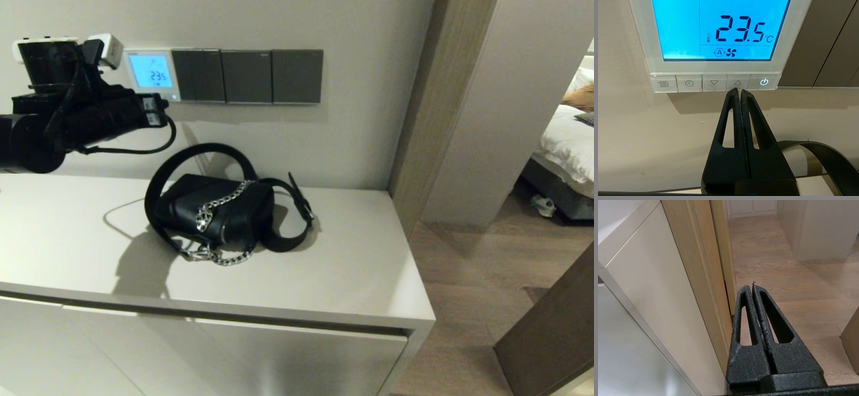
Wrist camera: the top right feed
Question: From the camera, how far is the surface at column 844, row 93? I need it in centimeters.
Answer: 17.6 cm

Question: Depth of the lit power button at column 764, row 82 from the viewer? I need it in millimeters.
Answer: 125 mm

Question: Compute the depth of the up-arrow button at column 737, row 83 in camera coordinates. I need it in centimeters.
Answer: 12.3 cm

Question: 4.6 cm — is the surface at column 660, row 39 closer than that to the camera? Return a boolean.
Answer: false

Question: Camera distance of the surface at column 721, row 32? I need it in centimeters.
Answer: 9.6 cm

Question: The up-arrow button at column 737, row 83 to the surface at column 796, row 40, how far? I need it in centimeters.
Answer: 4.5 cm

